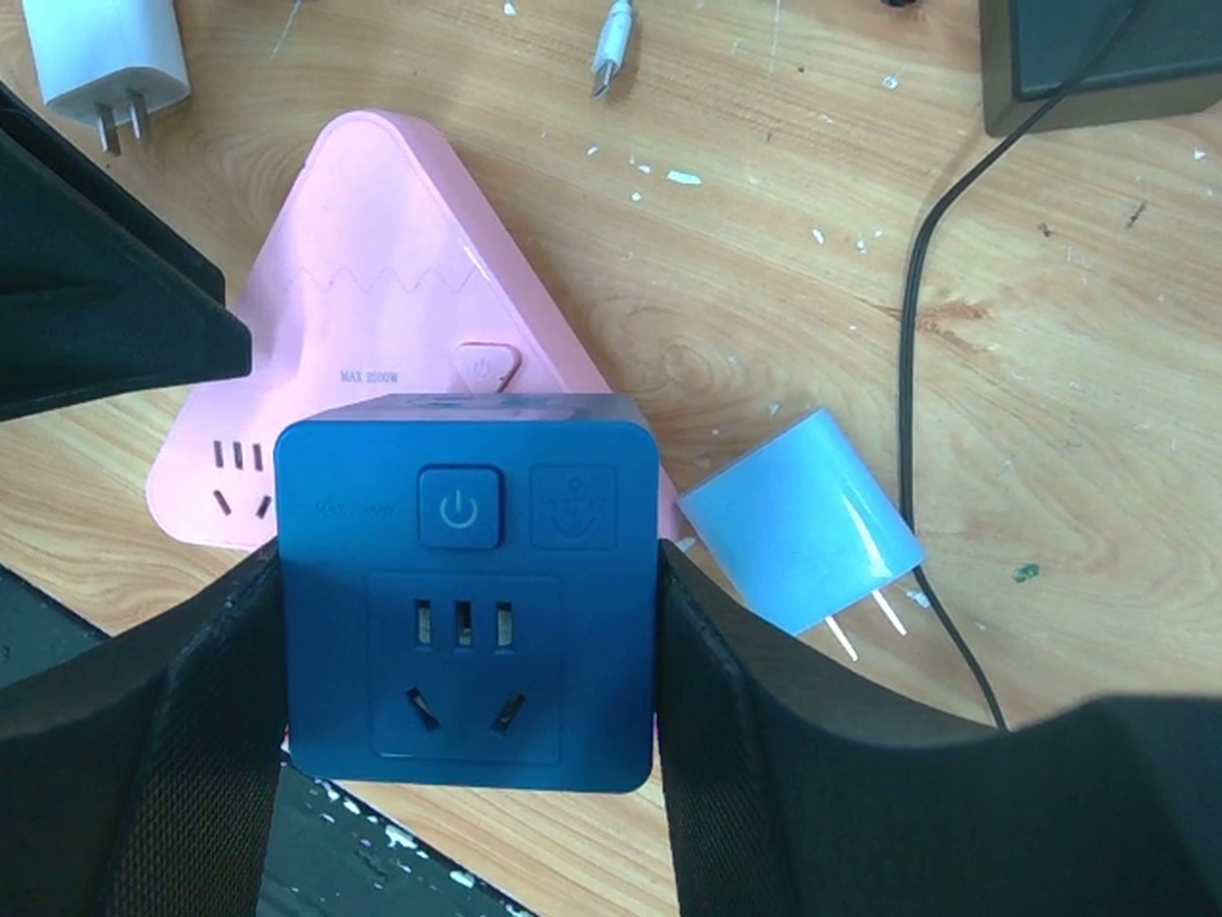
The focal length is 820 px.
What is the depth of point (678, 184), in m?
0.220
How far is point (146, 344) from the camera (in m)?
0.182
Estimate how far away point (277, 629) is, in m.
0.126
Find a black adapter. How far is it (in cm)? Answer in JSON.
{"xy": [1194, 48], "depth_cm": 15.9}
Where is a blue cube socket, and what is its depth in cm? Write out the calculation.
Position in the image: (464, 501)
Edge pixels: (285, 593), (653, 593)
Size in pixels = 653 - 285 = 368 px
True size ≈ 5.7 cm
Distance from the camera = focal length · true size / size in pixels = 820 · 5.7 / 368 = 12.7 cm
